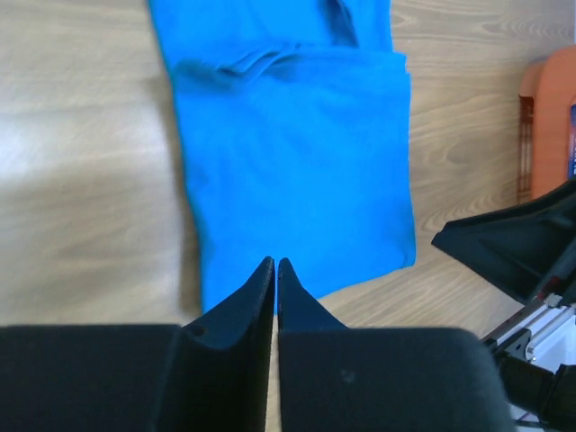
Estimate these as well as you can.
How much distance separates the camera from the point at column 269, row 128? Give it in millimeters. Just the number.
250
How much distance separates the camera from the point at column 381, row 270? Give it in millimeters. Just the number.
334
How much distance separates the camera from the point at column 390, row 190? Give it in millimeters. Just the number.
331
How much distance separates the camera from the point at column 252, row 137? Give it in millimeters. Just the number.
243
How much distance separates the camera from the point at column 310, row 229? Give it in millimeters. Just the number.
280
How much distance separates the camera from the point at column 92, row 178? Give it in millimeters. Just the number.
202
